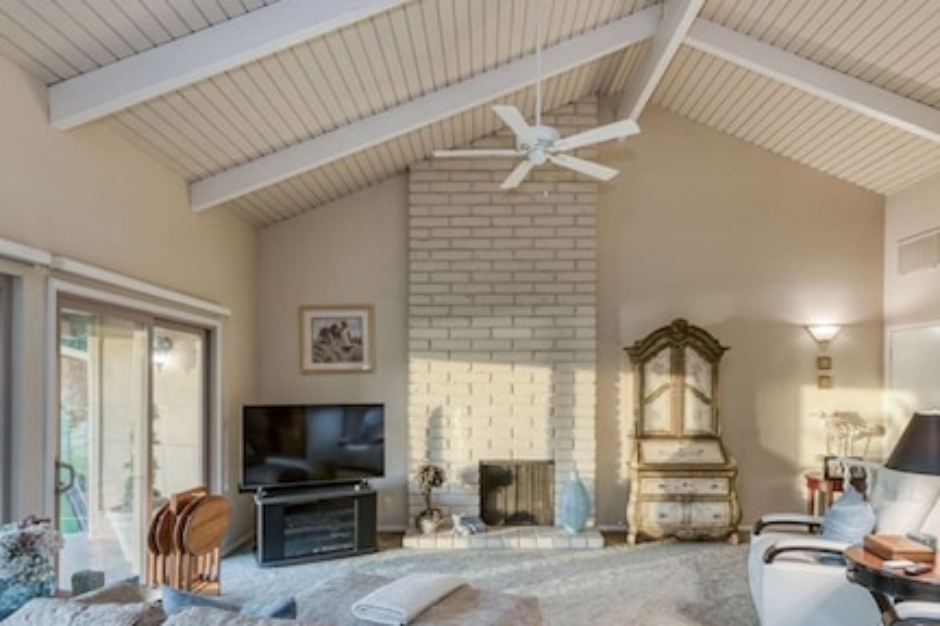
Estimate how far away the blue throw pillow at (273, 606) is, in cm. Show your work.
Edges: (242, 607), (297, 607)
True span ≈ 17.7 cm
Span in the image = 297 − 242 = 55 px
Focal length ≈ 600 px
Distance from the camera = focal length × true span ÷ span in the image = 600 × 17.7 ÷ 55 = 193.1 cm
